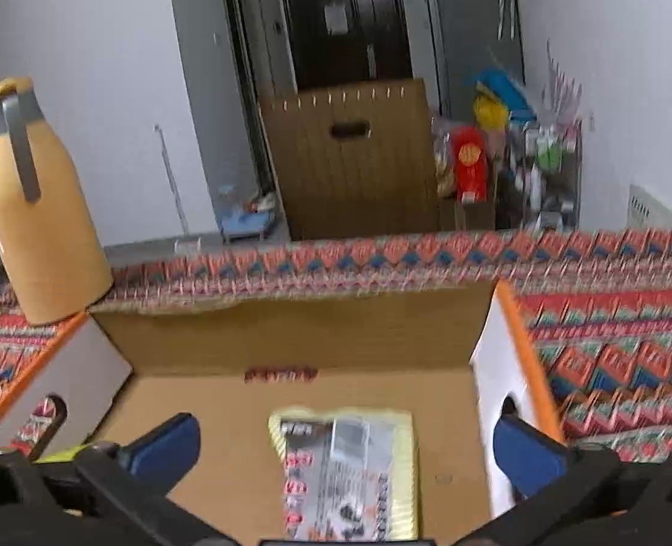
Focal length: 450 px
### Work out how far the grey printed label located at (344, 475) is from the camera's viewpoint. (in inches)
approximately 8.7 inches

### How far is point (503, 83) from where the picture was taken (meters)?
approximately 2.203 meters

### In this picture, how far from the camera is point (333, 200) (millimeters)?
approximately 1058 millimeters

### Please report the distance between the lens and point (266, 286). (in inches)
approximately 19.1 inches

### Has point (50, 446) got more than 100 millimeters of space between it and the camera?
yes

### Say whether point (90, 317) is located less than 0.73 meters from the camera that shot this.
yes

